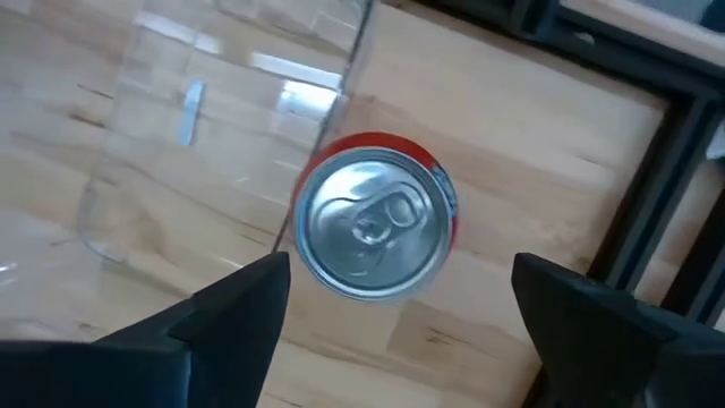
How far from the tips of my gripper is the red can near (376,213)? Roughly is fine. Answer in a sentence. I estimate 3 centimeters.
